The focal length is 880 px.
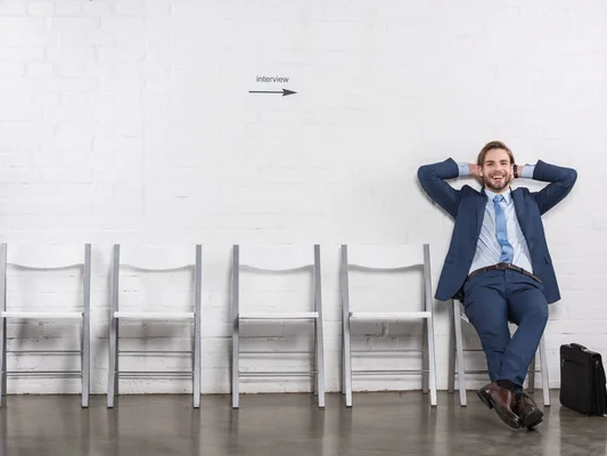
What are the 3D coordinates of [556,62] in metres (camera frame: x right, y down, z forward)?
(1.55, -1.01, 5.36)

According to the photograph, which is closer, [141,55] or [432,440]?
[432,440]

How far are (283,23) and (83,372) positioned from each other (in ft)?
7.55

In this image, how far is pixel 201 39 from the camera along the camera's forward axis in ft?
16.9

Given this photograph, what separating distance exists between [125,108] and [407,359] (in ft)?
7.31

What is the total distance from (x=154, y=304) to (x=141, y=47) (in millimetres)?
1504

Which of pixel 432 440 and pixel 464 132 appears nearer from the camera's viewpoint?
pixel 432 440

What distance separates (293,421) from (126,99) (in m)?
2.11

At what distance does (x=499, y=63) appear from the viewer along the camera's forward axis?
17.5 feet

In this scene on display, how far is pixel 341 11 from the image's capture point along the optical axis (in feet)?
17.1

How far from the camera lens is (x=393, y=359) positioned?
5.25m

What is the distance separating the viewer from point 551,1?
5360 mm

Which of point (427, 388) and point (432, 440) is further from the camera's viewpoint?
point (427, 388)

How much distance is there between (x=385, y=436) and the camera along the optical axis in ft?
13.2

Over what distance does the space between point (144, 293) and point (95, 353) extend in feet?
1.47

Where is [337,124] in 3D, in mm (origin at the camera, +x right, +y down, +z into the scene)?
(204, -615, 5238)

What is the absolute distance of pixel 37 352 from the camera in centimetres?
506

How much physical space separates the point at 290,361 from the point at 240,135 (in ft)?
4.50

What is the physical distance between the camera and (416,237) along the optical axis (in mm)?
5286

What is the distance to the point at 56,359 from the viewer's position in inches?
200

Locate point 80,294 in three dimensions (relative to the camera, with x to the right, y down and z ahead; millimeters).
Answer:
(-1299, 388, 5105)
